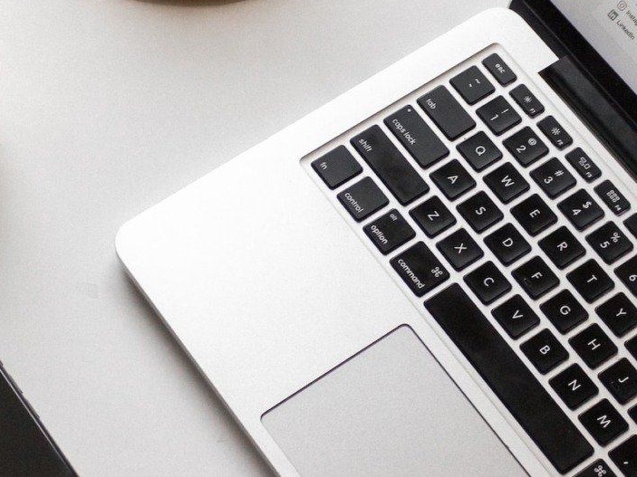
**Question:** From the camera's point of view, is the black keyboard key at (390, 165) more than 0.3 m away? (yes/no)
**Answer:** yes

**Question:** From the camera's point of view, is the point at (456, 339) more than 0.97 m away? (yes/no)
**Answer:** no

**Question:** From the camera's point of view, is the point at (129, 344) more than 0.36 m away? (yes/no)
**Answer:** yes

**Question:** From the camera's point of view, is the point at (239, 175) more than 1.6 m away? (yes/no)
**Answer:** no

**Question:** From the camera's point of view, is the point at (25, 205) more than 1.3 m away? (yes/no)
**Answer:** no

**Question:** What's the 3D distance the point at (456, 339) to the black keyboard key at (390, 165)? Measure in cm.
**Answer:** 8.7

